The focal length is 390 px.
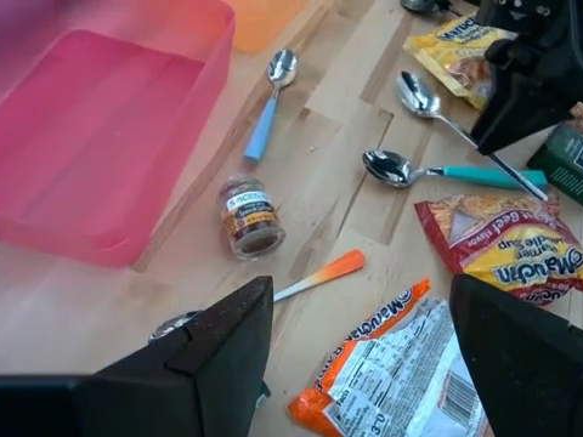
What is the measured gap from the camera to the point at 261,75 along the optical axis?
0.42m

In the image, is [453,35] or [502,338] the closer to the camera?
[502,338]

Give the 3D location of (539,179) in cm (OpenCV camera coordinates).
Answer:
(25.0, -4.0, 37.3)

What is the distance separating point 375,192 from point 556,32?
19.1cm

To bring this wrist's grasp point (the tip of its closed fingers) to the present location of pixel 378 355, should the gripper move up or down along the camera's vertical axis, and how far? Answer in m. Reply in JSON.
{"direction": "down", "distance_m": 0.067}

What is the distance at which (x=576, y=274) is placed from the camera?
0.28 metres

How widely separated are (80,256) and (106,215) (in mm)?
46

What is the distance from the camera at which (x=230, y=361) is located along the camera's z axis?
0.240ft

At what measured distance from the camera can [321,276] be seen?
311 mm

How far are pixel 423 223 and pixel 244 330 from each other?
0.30m

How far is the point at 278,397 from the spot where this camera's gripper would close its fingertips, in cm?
19.1

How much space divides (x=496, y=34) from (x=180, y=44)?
359 mm

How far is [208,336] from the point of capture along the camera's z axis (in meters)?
0.07

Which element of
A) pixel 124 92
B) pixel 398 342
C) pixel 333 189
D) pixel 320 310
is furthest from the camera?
pixel 124 92

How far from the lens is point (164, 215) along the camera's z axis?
328mm

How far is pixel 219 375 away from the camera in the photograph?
0.07 m

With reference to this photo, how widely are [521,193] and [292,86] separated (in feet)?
0.85

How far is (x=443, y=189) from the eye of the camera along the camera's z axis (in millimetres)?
369

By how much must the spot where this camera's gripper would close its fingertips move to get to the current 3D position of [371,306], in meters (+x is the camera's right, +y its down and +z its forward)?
(0.043, 0.049, 0.197)

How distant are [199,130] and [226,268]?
0.14 metres

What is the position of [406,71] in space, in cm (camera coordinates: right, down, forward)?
(13.6, -17.4, 45.4)

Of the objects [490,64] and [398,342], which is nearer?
[398,342]

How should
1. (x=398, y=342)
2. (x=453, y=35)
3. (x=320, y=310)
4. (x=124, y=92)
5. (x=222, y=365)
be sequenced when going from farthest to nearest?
(x=453, y=35), (x=124, y=92), (x=320, y=310), (x=398, y=342), (x=222, y=365)

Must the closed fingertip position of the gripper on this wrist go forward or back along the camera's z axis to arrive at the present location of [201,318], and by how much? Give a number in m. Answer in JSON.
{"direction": "back", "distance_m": 0.028}

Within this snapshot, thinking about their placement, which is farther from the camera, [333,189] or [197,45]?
[197,45]

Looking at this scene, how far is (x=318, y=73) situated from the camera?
1.425 feet

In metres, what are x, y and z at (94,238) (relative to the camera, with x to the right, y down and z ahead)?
(-0.119, 0.012, 0.249)
